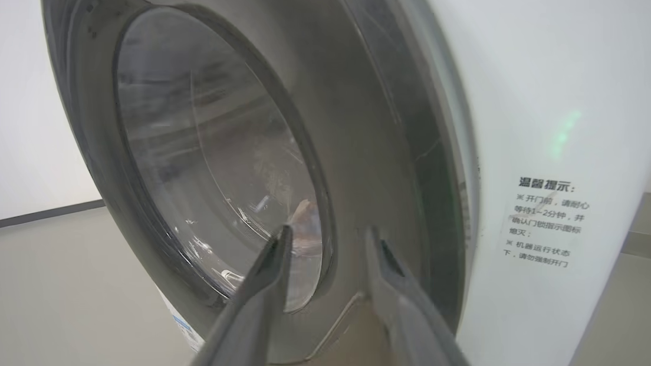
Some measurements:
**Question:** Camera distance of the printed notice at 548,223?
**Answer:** around 12.9 cm

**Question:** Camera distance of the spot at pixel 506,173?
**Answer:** around 13.1 cm

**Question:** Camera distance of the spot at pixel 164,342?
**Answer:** around 65.9 cm

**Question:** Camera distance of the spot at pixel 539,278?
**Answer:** around 13.9 cm

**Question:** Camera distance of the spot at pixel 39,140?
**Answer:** around 114.0 cm

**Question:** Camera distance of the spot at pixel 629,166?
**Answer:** around 10.7 cm

